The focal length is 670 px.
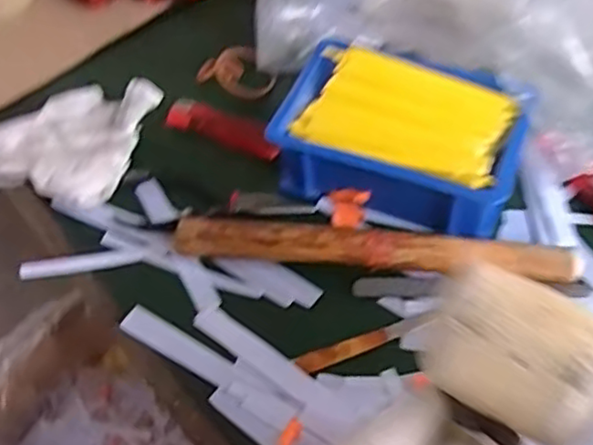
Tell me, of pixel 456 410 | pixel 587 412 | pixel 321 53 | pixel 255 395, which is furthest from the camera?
pixel 321 53

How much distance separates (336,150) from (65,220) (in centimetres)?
20.0

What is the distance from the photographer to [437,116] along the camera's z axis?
0.405m

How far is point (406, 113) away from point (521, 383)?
229 mm

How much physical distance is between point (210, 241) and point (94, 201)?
95 mm

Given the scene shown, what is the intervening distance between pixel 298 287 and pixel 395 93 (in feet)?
0.441

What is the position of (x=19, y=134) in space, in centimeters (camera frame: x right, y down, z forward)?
(-18.8, -5.9, 46.2)

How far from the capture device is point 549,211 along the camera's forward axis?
0.417 meters

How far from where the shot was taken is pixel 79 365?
1.065 m

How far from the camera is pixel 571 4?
1.453ft

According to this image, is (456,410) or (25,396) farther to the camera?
(25,396)

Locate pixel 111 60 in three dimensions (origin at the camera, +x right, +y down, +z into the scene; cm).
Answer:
(-15.2, -13.3, 56.3)

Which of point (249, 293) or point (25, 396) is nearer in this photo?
point (249, 293)

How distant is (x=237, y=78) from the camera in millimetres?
512

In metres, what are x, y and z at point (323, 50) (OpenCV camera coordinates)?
(0.018, -0.113, 0.446)

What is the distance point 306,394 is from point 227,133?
0.696ft

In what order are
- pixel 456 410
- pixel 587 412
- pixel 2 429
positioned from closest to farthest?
pixel 587 412
pixel 456 410
pixel 2 429

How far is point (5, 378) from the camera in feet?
3.233

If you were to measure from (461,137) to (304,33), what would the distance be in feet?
0.584

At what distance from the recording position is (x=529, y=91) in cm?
40.0

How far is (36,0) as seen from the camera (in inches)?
23.72

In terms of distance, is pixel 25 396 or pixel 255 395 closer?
pixel 255 395

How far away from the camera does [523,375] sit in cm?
21.6
